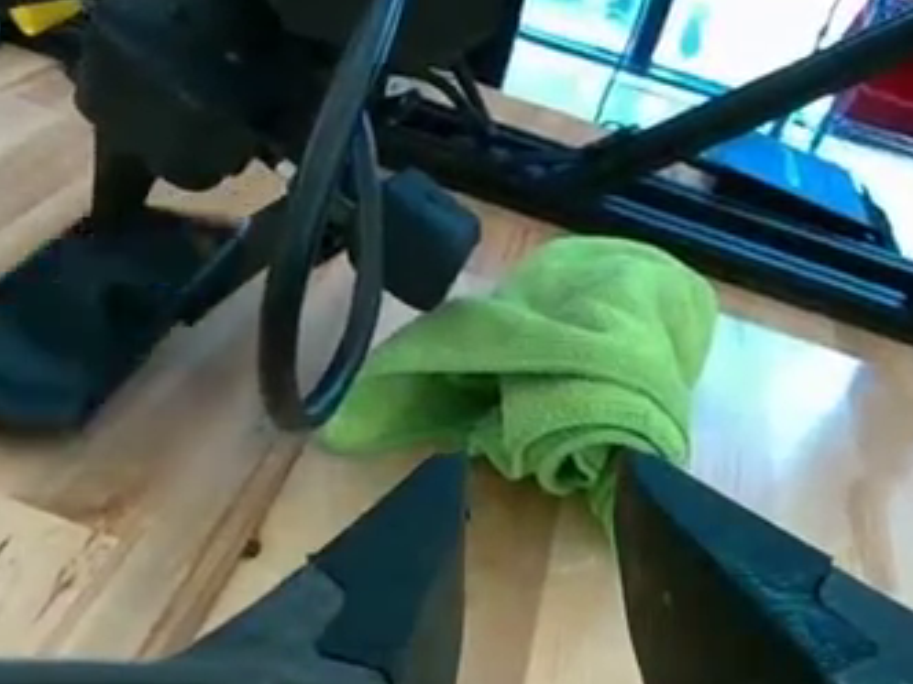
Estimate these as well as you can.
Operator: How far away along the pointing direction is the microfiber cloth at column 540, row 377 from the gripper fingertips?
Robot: 8 inches
